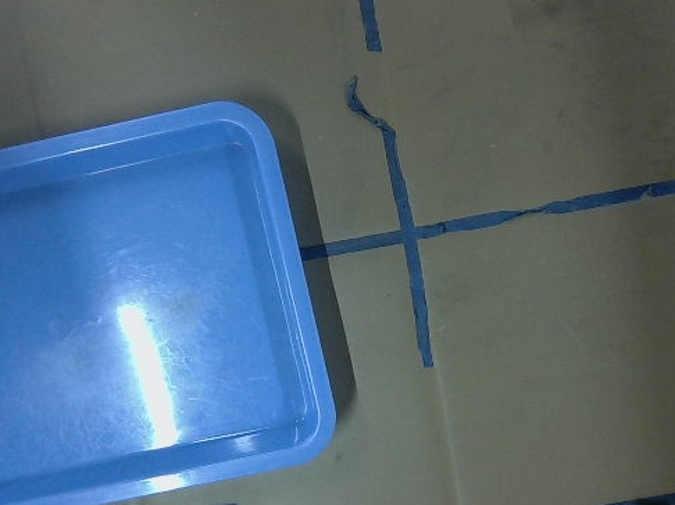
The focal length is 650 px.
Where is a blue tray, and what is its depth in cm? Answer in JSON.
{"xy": [129, 346], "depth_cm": 49.3}
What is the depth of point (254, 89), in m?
0.470
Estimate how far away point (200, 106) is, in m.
0.443
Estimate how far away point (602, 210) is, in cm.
47.8
